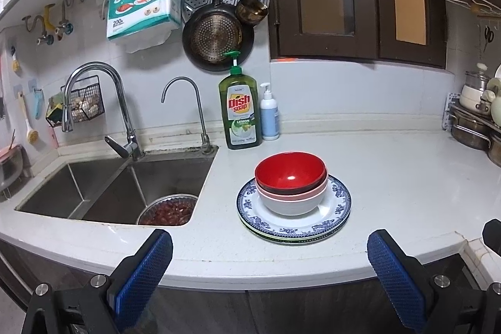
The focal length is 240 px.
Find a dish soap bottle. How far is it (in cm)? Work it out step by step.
Position in the image: (239, 88)
Opposite edges: (221, 101), (258, 97)
Span in pixels = √((258 - 221)² + (101 - 97)²) = 37 px
Real span ≈ 10.3 cm
Distance = focal length × real span / span in pixels = 240 × 10.3 / 37 = 66.8 cm
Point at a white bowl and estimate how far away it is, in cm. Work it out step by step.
Position in the image: (288, 208)
Opposite edges: (263, 203), (320, 202)
Span in pixels = √((320 - 263)² + (203 - 202)²) = 57 px
Real span ≈ 9.3 cm
Distance = focal length × real span / span in pixels = 240 × 9.3 / 57 = 39.2 cm
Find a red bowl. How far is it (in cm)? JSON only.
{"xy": [288, 173], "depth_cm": 43.5}
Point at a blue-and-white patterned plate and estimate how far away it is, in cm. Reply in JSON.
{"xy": [318, 224], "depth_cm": 36.5}
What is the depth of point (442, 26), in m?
0.64
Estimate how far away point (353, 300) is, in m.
0.36
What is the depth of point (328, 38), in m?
0.66
